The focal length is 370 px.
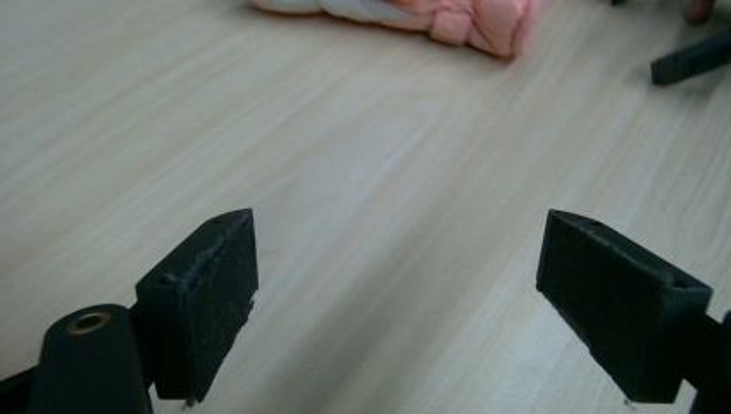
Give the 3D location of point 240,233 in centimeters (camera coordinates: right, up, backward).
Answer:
(-2.6, -0.6, -7.9)

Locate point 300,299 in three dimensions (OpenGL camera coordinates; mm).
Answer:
(-29, -43, -171)

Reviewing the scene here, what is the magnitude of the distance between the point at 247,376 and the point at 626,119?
262 millimetres

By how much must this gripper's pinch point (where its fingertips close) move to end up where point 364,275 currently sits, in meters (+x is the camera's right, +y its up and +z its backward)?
(-0.010, -0.026, -0.066)

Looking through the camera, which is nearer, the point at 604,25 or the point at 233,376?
the point at 233,376

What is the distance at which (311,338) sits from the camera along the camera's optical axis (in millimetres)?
164

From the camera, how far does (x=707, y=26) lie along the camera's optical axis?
282mm

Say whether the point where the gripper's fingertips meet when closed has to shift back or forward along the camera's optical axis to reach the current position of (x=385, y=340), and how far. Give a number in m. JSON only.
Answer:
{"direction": "forward", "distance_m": 0.053}

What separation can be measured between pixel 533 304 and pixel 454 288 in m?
0.039

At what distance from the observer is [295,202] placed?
192mm

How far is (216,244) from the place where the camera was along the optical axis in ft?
0.231

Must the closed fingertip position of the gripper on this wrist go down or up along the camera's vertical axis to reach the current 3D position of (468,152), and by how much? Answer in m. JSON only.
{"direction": "up", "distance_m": 0.037}

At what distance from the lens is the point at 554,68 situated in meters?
0.250

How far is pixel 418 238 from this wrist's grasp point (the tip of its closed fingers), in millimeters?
78

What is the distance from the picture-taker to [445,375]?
6.36 inches

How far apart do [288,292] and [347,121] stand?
0.337 ft

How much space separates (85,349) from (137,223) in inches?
5.93

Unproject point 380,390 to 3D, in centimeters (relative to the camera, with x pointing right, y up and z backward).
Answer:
(0.7, -7.8, -15.7)

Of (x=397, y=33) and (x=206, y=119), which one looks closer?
(x=206, y=119)

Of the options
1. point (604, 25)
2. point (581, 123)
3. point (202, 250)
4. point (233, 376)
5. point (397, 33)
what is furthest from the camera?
point (604, 25)

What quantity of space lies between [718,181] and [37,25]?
1.395 feet

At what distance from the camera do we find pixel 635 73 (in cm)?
25.4

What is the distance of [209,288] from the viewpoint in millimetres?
66

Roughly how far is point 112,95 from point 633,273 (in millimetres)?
253

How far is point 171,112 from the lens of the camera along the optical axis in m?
0.211

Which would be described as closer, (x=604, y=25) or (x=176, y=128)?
(x=176, y=128)

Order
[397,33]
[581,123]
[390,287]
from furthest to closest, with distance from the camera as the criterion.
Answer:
[397,33], [581,123], [390,287]
